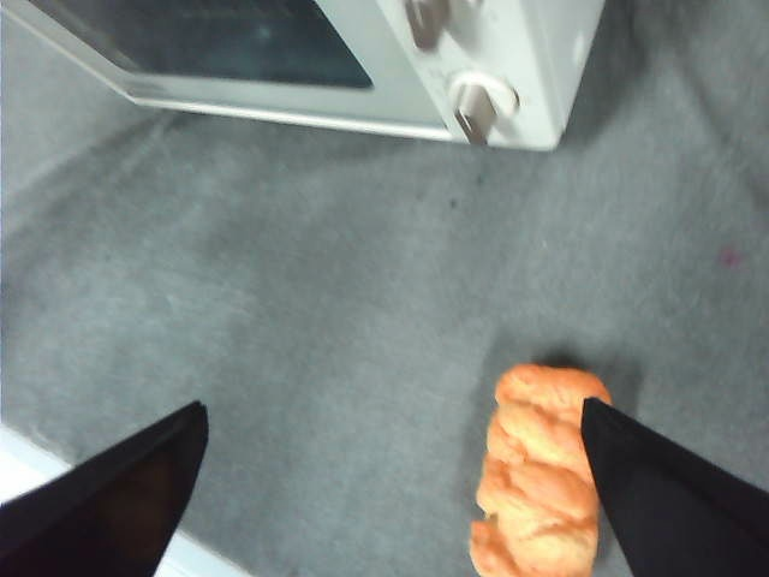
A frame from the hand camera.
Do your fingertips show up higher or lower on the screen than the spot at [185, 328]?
lower

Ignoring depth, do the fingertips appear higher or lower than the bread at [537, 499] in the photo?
higher

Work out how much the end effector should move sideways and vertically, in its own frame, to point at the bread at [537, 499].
right: 6.4 centimetres, down: 10.7 centimetres

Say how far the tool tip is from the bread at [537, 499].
15.4 centimetres

